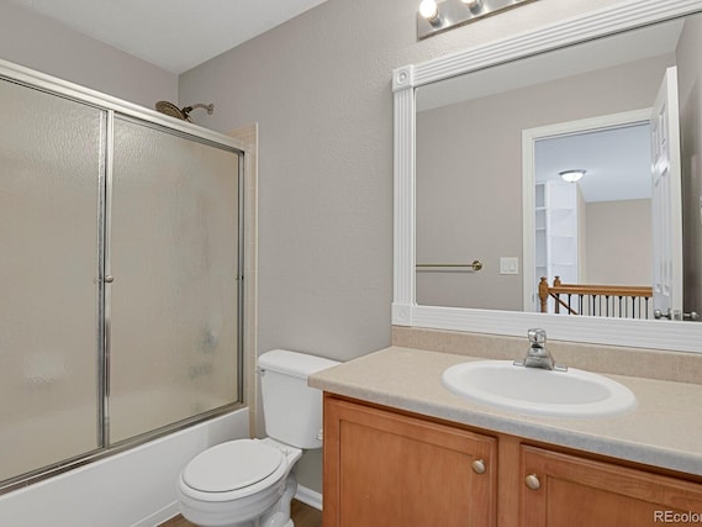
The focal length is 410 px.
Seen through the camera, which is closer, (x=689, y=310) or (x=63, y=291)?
(x=689, y=310)

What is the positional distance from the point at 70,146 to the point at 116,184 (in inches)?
8.4

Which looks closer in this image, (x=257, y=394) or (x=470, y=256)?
(x=470, y=256)

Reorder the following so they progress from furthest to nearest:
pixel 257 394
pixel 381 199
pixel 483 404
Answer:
pixel 257 394
pixel 381 199
pixel 483 404

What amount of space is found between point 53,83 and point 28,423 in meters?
1.26

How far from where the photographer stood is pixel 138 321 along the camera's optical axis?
178cm

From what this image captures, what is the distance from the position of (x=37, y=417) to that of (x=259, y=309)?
1.02 m

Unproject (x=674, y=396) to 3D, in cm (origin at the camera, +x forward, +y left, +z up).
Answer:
(103, -80, -33)

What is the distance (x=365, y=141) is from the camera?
176 cm

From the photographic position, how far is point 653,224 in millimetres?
1254

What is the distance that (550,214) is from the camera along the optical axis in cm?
141

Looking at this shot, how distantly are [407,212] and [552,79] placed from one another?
2.16 ft

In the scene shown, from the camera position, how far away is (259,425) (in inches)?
85.3

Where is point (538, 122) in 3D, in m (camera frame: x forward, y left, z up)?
(1.42, -0.65, 0.49)

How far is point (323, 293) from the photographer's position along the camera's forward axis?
6.25 feet

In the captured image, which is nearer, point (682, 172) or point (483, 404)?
point (483, 404)

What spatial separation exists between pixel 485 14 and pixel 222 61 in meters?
1.52

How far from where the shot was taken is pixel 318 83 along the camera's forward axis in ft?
6.30

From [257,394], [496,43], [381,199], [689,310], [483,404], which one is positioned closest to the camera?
[483,404]

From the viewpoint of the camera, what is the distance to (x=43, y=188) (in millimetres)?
1481

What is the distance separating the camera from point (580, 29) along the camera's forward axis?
1313 millimetres

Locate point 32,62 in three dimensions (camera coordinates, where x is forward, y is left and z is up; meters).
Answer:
(1.89, 1.52, 0.96)

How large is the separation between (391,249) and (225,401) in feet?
4.12
